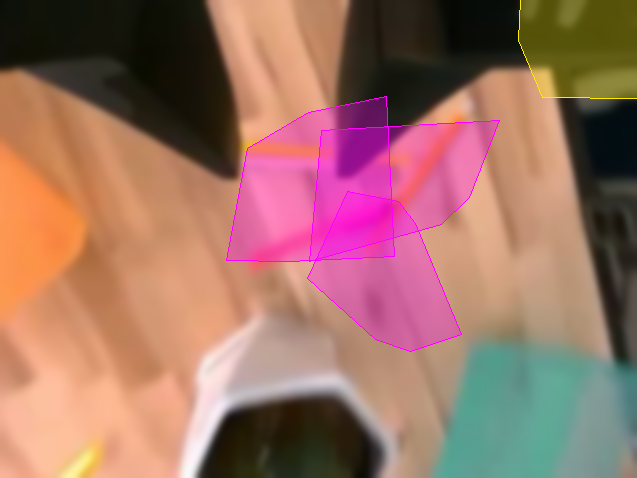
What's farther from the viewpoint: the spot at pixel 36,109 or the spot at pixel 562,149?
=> the spot at pixel 562,149
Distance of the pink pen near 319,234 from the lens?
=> 40 cm
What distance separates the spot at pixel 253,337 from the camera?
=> 36 cm
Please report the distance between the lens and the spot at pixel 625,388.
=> 45 cm
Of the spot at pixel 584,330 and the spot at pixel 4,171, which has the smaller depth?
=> the spot at pixel 4,171
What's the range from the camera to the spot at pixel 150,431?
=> 40 cm
